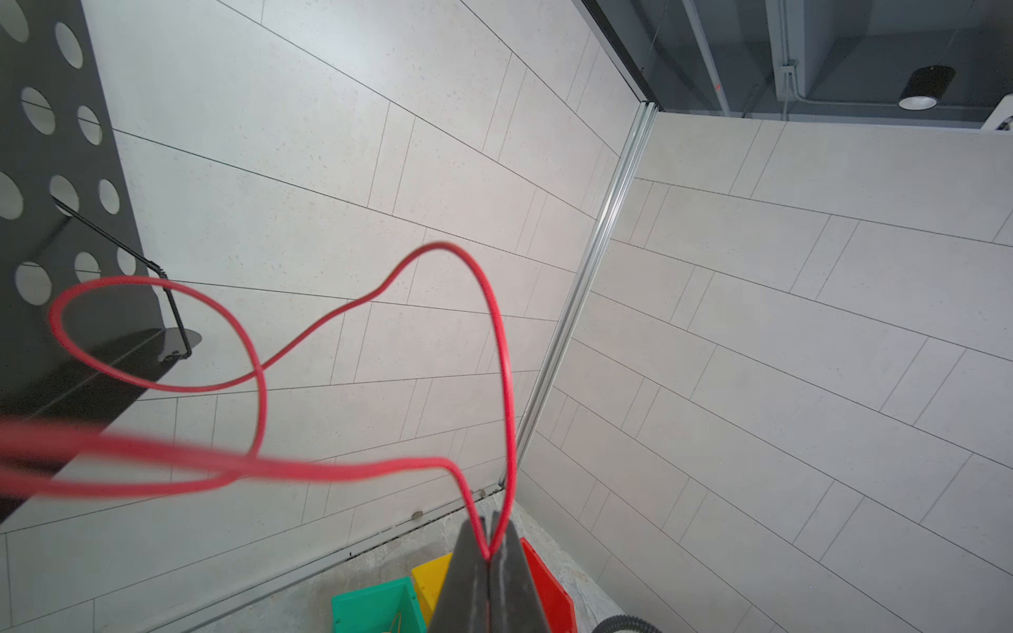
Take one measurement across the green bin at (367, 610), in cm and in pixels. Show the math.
Physical size: about 12.0 cm
Edges: (332, 612), (418, 604)
Size in the image = sqrt((418 - 332)^2 + (612 - 604)^2) = 86 px
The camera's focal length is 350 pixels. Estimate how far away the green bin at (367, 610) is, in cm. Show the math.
Distance from the camera = focal length * physical size / size in the image = 350 * 12.0 / 86 = 48.8 cm
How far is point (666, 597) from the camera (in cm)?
72.5
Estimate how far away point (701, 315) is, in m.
0.69
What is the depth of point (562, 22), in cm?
53.8
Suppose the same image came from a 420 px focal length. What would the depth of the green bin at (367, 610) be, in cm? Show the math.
Distance from the camera = focal length * physical size / size in the image = 420 * 12.0 / 86 = 58.6 cm
